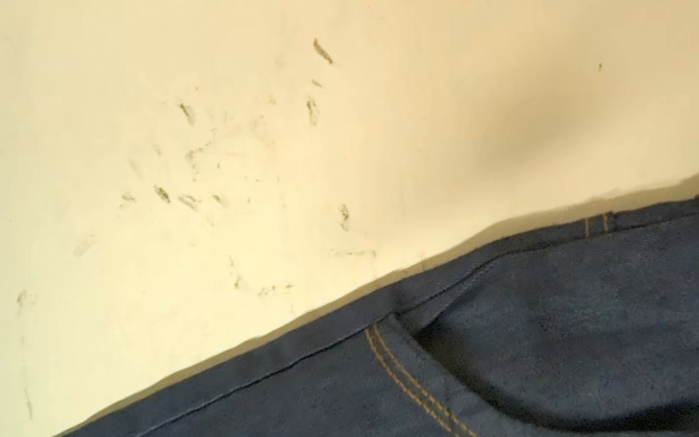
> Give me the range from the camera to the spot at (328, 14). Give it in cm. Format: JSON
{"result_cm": 21}
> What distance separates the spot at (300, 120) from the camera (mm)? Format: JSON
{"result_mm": 212}
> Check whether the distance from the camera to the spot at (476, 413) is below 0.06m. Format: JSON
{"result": false}
